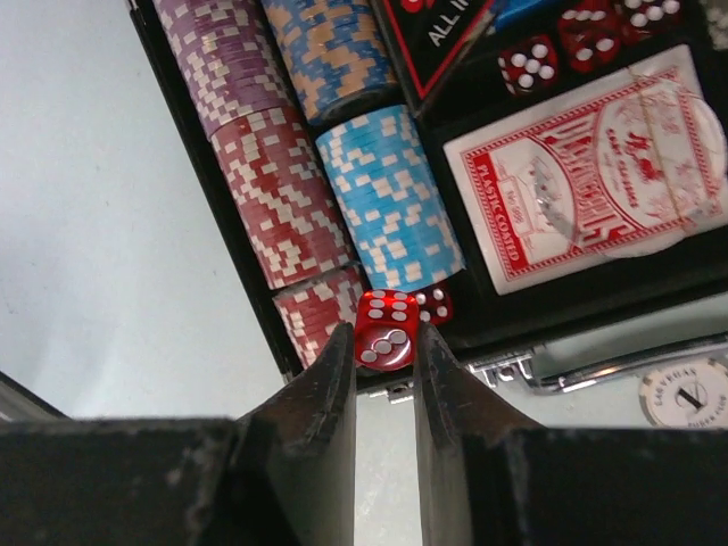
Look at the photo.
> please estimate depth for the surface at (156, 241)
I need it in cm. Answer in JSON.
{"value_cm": 27.1}
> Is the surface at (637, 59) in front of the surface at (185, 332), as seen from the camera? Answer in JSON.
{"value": true}
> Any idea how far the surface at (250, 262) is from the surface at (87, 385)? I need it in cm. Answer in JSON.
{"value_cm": 16.7}
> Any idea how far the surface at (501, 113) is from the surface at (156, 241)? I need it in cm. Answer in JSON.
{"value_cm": 19.1}
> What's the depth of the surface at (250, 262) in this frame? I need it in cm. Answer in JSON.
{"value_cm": 21.9}
